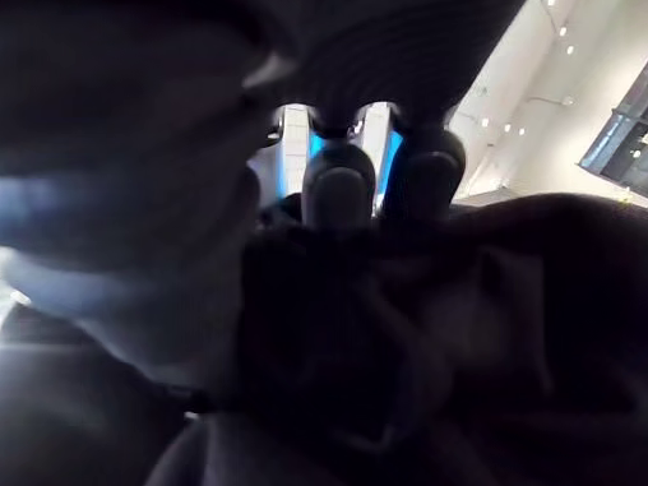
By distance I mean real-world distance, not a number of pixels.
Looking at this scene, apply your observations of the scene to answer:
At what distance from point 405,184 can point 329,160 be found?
0.019m

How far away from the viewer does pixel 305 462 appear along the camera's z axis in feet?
0.206

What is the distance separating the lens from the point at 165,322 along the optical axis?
0.064 m

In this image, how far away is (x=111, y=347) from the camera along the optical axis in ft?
0.214

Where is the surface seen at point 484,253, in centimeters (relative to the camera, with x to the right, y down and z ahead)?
(3.6, 0.2, 8.9)

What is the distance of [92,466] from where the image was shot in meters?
0.069

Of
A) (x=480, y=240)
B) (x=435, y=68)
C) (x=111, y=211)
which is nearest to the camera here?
(x=111, y=211)

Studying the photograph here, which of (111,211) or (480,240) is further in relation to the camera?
(480,240)

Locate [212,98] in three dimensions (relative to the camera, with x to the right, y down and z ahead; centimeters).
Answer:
(-1.4, -1.9, 5.0)

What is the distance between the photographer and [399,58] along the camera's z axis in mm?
66

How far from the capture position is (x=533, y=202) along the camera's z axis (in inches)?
3.66

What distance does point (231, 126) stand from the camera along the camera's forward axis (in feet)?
0.177

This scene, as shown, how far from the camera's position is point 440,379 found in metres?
0.073

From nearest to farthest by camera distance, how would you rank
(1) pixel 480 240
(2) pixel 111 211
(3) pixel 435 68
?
(2) pixel 111 211 → (3) pixel 435 68 → (1) pixel 480 240

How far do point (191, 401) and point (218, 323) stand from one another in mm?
20

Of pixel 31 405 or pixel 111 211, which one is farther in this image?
pixel 31 405

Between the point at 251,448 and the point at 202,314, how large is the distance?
2.4 cm

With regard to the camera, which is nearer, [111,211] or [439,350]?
[111,211]

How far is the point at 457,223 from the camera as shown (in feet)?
0.300

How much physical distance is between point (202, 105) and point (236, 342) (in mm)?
45

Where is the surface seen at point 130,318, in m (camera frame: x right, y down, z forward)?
(-0.031, 0.012, 0.061)
